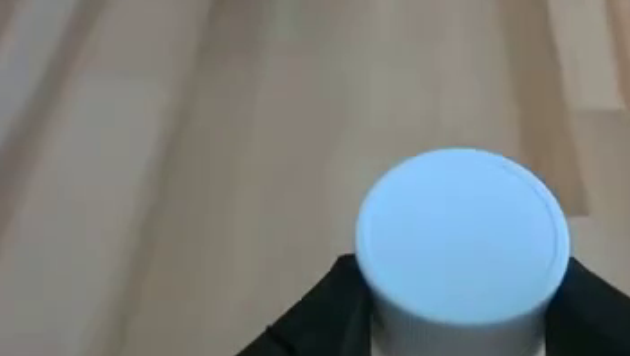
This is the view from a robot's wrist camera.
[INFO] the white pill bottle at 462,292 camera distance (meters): 0.085
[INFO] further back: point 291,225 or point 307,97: point 307,97
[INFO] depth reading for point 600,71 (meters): 0.241
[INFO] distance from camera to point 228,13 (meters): 0.295
